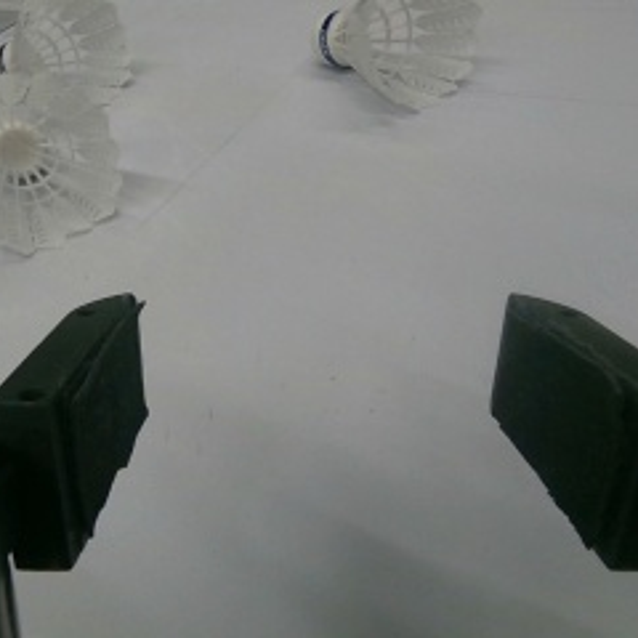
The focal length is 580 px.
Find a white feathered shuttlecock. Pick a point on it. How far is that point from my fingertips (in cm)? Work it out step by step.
Where the fingertips would meet: pixel (318, 352), depth ≈ 11.2 cm
White feathered shuttlecock: pixel (400, 41), depth ≈ 25.6 cm
Ahead = object depth - fingertip depth = 25.6 - 11.2 = 14.4 cm
Right of the fingertips ≈ 4.8 cm
Down from the fingertips ≈ -13.0 cm
Distance = sqrt(ahead^2 + right^2 + down^2) = sqrt(14.4^2 + 4.8^2 + (-13.0)^2) = 20.0 cm
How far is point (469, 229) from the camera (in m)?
0.199
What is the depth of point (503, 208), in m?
0.204
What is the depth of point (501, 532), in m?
0.128
